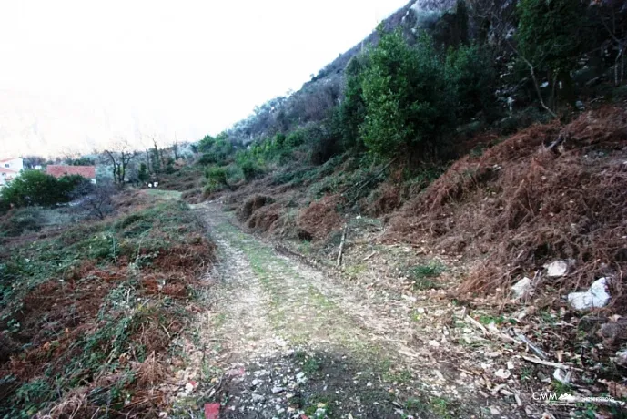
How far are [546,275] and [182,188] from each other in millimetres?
38257

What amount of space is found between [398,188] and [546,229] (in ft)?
15.2

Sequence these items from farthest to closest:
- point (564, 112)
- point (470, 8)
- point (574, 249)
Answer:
point (470, 8), point (564, 112), point (574, 249)

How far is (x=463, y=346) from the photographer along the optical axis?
3.30 metres

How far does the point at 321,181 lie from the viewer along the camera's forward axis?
13.6 meters

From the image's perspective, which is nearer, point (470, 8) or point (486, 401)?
point (486, 401)

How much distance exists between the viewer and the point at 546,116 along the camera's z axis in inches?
316

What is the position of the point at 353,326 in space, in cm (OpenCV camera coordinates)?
(57, 167, 396)

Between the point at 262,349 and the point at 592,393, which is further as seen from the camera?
the point at 262,349

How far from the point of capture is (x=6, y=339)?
371 centimetres

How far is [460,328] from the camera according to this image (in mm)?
3590

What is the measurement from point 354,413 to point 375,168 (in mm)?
9214

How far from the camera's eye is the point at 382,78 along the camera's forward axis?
8219mm

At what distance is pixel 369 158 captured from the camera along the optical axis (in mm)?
12289

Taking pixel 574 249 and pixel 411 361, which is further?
pixel 574 249

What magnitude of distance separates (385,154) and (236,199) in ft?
40.9

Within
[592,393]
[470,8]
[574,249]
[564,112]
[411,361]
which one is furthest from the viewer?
[470,8]

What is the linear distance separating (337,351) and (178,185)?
39.5 meters

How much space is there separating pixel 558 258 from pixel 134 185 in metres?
47.1

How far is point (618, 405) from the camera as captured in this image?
216 centimetres

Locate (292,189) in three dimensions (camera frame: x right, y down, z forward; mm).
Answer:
(-1162, -1086, 15406)

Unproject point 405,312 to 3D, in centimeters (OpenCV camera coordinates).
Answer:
(139, 156, 420)

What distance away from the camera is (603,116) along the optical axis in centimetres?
620
